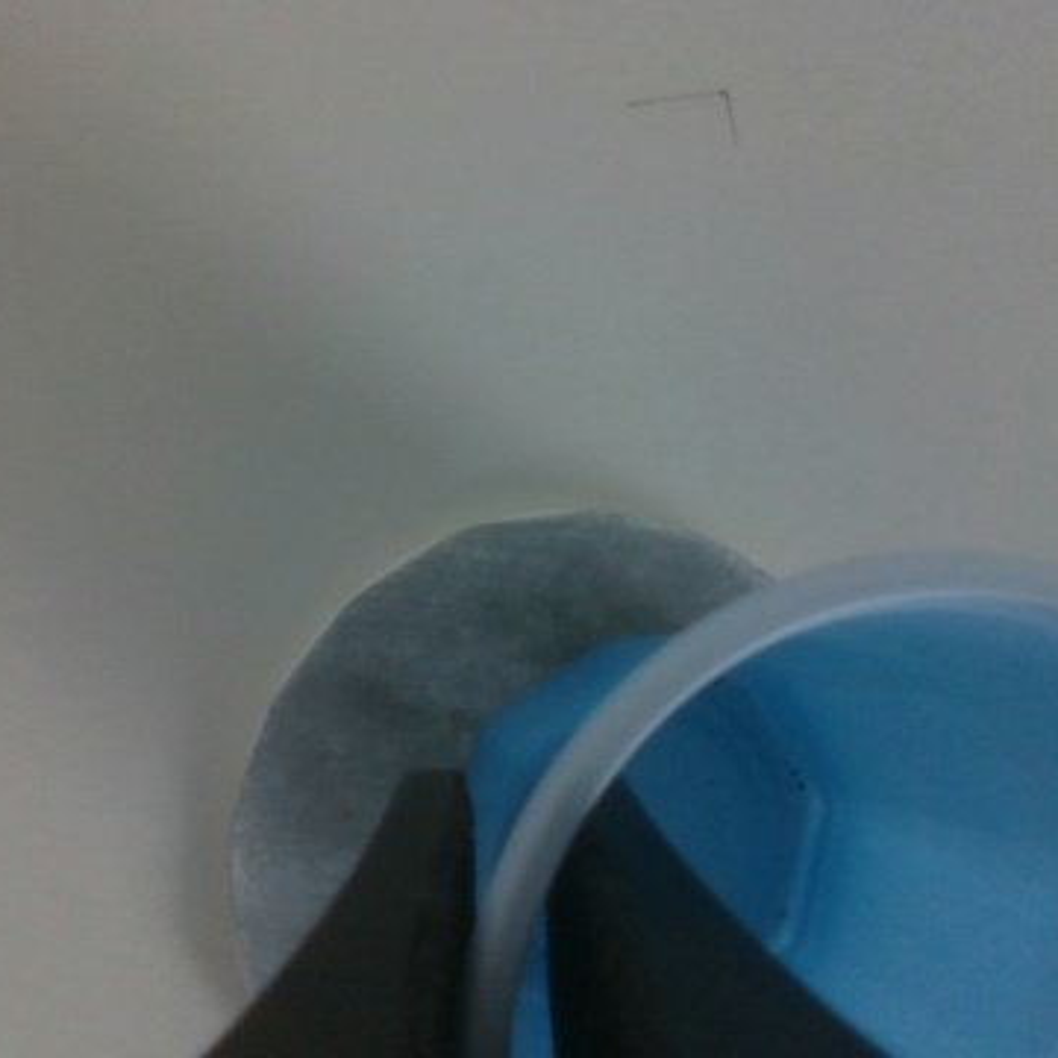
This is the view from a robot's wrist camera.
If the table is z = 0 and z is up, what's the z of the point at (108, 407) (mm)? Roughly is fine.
0
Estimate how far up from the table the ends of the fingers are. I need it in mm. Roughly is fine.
59
